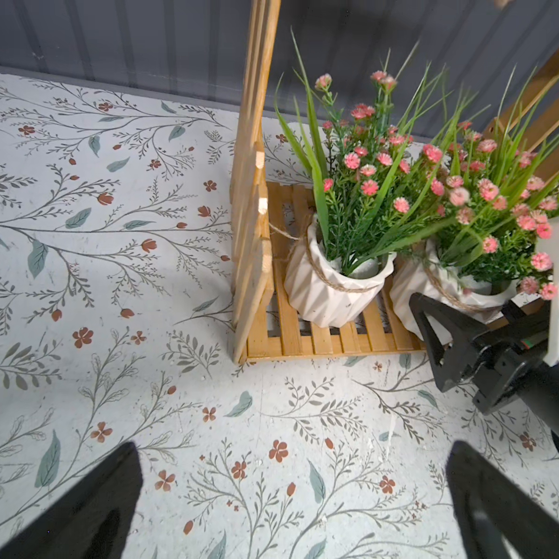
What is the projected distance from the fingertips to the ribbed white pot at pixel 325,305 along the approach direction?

18.5 cm.

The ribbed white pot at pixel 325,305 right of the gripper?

Yep.

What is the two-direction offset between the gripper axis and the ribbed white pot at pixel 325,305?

Right: 3.1 cm and down: 6.4 cm.

